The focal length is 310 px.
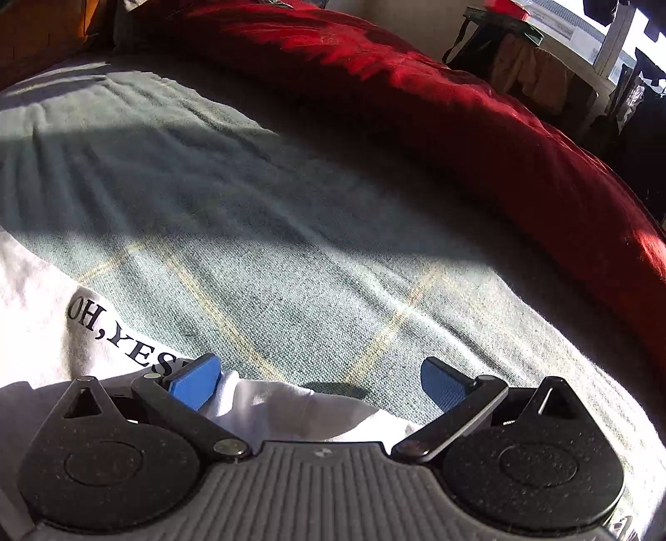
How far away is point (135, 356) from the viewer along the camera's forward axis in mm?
130

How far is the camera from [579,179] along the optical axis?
255 millimetres

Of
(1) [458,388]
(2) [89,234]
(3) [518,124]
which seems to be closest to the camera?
(1) [458,388]

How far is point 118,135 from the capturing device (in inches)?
10.02

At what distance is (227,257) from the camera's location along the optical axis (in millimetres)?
189

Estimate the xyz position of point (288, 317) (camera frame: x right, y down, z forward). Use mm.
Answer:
(-19, 18, 172)

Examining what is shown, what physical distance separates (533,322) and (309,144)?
0.931ft

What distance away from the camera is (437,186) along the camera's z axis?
0.316m

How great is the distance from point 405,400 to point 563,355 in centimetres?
17.2

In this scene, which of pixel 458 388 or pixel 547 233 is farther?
pixel 547 233

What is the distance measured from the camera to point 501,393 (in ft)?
0.251

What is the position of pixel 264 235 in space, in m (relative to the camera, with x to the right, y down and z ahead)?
(-0.040, -0.034, 0.209)

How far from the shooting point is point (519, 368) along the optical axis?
0.611 feet

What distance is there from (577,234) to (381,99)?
274mm

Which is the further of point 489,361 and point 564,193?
point 564,193

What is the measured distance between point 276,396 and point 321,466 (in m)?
0.085

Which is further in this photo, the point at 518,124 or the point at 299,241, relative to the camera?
the point at 518,124

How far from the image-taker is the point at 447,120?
0.962ft

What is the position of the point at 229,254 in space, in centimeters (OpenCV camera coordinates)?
(-5.9, -2.0, 19.1)

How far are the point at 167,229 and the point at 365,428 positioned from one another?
17.6cm

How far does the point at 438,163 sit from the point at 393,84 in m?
0.115

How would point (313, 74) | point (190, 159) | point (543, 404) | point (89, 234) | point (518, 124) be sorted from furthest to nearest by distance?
1. point (313, 74)
2. point (518, 124)
3. point (190, 159)
4. point (89, 234)
5. point (543, 404)

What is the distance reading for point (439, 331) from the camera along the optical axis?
0.628 ft
